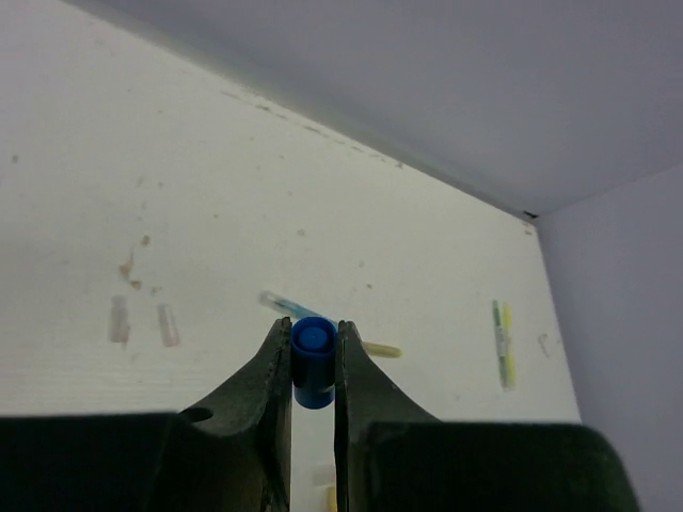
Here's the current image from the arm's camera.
[request] Checking: how far is the spot at pixel (604, 85) from my camera right now?
[reply] 0.551 meters.
[request] Compute the depth of the spot at pixel (89, 366) in camera coordinates.
[reply] About 0.288 meters from the camera.
[request] How far away from the viewer does the spot at pixel (209, 366) sit?
[reply] The camera is 0.344 meters from the spot at pixel (209, 366).
[request] The spot at pixel (225, 48) closer than 0.63 meters to the lens? Return a boolean.
[reply] True
